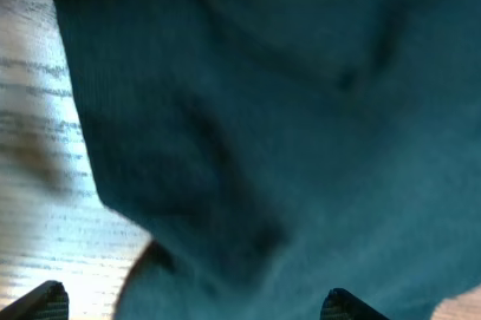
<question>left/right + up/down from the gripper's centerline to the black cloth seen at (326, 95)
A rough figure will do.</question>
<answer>Right: 3 cm, up: 5 cm</answer>
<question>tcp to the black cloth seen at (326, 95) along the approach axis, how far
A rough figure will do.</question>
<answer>Approximately 2 cm</answer>
